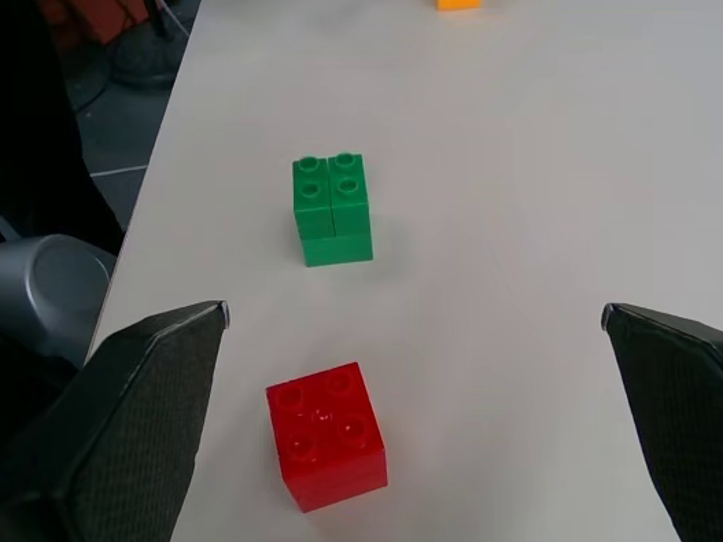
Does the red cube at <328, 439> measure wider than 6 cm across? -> no
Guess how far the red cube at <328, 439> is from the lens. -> I'd say 6.1 in.
